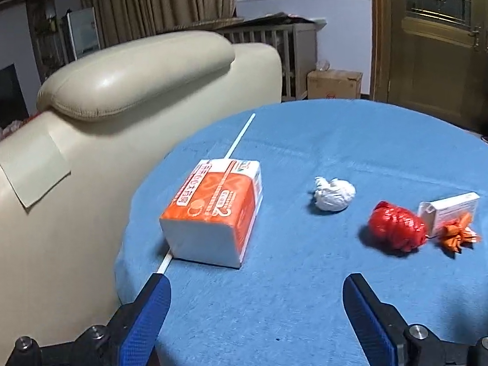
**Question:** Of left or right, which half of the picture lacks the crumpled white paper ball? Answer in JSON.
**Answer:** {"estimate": "left"}

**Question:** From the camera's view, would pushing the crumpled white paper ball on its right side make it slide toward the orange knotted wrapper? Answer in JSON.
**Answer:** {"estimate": "no"}

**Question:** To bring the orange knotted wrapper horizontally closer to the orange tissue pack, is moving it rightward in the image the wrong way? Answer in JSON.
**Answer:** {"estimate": "yes"}

